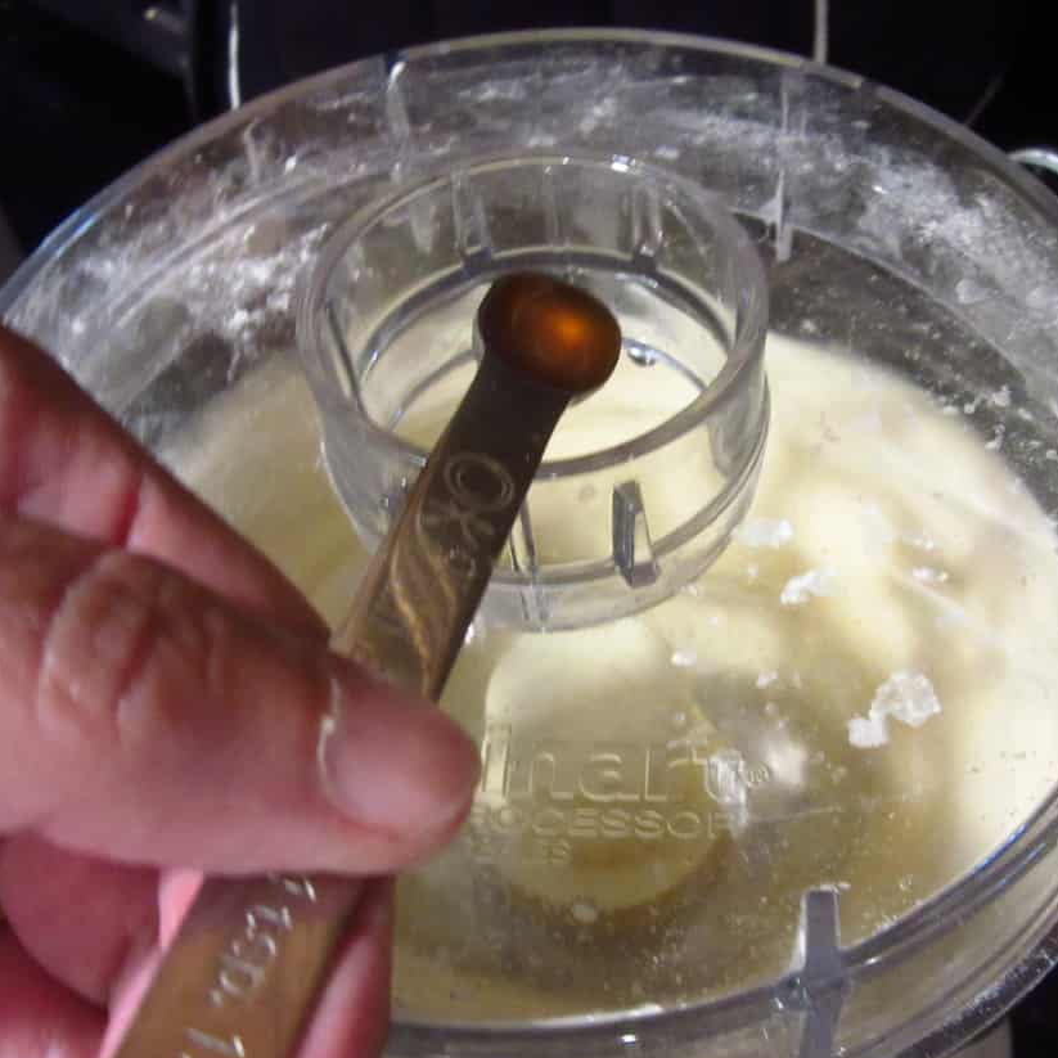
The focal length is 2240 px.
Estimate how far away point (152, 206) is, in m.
0.424
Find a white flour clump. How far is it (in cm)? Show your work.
Position in the image: (895, 705)
Opposite edges: (850, 742), (930, 681)
Size in the image = sqrt((930 - 850)^2 + (742 - 681)^2) = 101 px
True size ≈ 1.8 cm
Depth = focal length * true size / size in the image = 2240 * 1.8 / 101 = 39.9 cm
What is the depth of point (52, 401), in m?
0.329
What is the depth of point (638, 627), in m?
0.412
